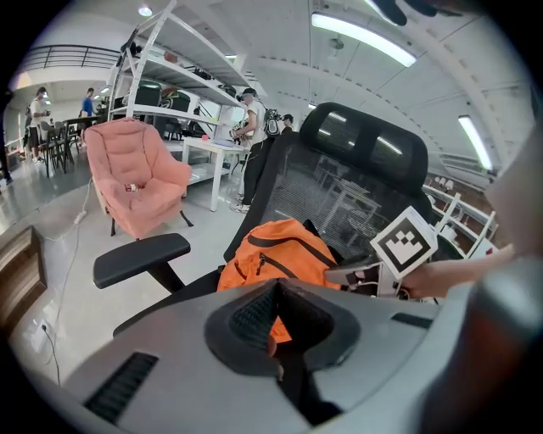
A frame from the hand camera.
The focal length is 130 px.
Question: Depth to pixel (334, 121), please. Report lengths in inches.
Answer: 11.4

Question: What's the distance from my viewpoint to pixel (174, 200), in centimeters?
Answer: 79.2

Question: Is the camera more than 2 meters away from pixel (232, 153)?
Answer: no

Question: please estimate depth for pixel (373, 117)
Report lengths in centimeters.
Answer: 25.9

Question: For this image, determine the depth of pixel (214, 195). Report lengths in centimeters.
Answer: 138.1

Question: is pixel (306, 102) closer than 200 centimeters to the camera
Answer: no

